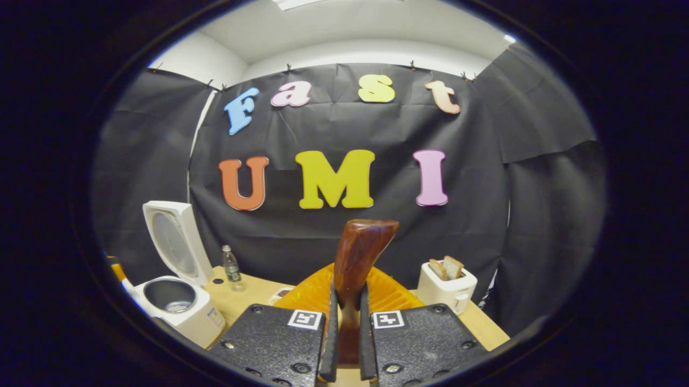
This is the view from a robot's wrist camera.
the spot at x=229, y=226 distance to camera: 30.3 inches
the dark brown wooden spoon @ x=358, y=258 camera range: 3.5 inches
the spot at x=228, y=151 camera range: 29.8 inches
